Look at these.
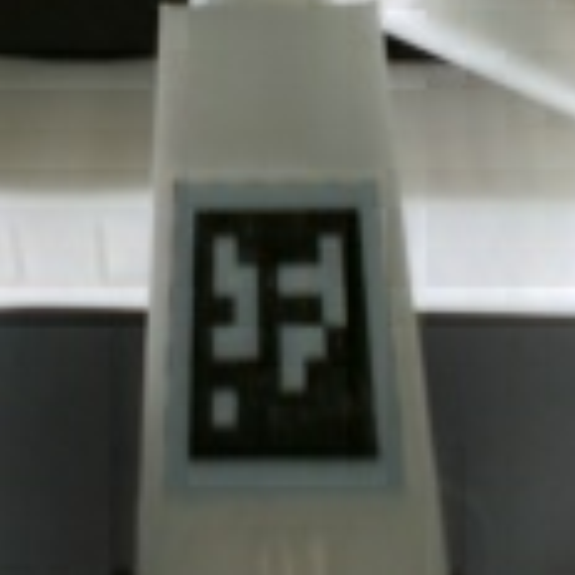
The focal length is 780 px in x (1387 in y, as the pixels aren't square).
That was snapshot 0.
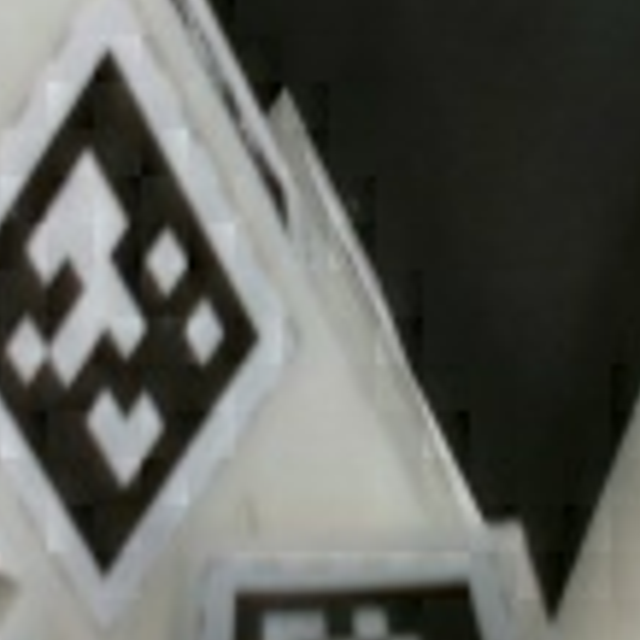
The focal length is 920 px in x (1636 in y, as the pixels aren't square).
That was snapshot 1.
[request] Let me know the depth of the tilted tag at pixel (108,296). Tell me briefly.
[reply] The tilted tag at pixel (108,296) sits about 94 millimeters away.
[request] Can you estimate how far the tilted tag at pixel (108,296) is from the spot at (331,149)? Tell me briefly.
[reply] The distance is about 92 millimeters.
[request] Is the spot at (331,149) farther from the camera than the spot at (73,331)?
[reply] yes
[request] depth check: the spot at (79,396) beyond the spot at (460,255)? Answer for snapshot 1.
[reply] no
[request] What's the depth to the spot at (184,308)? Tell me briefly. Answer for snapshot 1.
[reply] Depth: 95 millimeters.
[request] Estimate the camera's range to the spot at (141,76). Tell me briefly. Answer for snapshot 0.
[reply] Somewhere near 190 millimeters.
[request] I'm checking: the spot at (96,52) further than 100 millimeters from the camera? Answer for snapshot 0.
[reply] yes
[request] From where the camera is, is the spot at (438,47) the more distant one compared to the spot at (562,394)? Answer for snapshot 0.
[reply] no
